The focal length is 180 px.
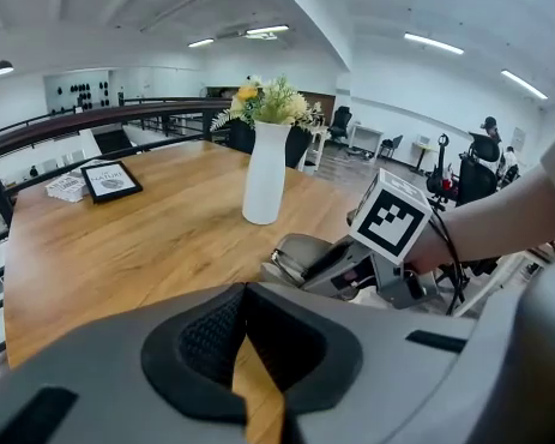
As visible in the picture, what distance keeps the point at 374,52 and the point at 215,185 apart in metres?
6.02

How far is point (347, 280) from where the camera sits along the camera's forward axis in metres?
0.27

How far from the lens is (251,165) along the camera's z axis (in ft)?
1.29

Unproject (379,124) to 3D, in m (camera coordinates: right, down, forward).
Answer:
(3.119, -2.748, 4.717)

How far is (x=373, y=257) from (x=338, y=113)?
585.0cm

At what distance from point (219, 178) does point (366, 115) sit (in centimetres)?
581.7

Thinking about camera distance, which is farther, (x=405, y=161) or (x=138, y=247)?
(x=405, y=161)

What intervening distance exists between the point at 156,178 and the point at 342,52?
4.55m

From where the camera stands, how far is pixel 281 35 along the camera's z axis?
3.60 meters

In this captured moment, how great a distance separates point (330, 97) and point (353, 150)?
176.2 cm

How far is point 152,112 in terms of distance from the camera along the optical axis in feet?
2.39

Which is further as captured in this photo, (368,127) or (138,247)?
(368,127)

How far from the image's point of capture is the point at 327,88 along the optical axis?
4593mm

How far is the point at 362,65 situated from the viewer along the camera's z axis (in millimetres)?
3868

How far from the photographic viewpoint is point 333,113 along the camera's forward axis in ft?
16.48

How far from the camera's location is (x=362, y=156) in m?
4.68

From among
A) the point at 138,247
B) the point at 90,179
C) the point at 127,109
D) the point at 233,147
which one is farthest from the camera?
the point at 233,147

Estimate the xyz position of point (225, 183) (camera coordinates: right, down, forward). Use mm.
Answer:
(-177, -135, 600)

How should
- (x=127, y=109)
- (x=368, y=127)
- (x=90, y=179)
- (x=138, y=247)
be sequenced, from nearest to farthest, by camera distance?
(x=138, y=247) < (x=90, y=179) < (x=127, y=109) < (x=368, y=127)

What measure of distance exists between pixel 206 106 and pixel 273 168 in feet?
3.39

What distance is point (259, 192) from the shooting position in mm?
408

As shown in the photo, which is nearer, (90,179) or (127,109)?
(90,179)

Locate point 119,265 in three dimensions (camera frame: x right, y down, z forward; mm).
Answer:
(-287, 92, 258)
